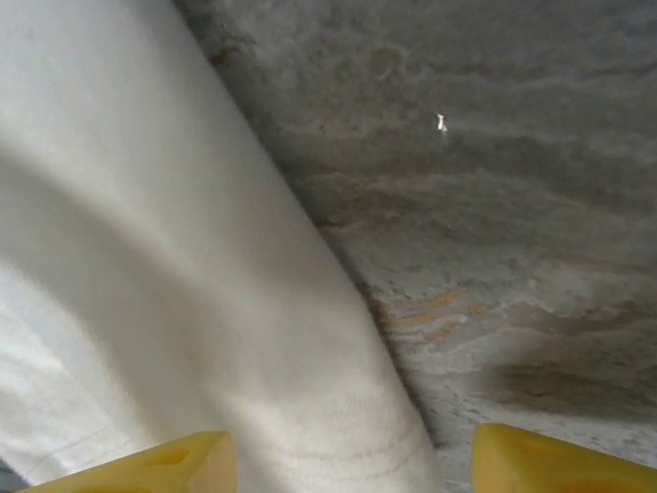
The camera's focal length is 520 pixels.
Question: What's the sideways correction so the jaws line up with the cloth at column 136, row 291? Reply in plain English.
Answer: I need to move sideways to line up with the cloth at column 136, row 291, and the move is 0.039 m to the left.

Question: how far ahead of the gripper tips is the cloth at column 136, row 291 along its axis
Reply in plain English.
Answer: In the gripper's forward direction, the gap from the tips to the cloth at column 136, row 291 measures 0.012 m.

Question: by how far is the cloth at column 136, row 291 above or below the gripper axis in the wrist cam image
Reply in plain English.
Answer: In the end effector frame, the vertical misalignment between the approach axis and the cloth at column 136, row 291 is 0.027 m up.

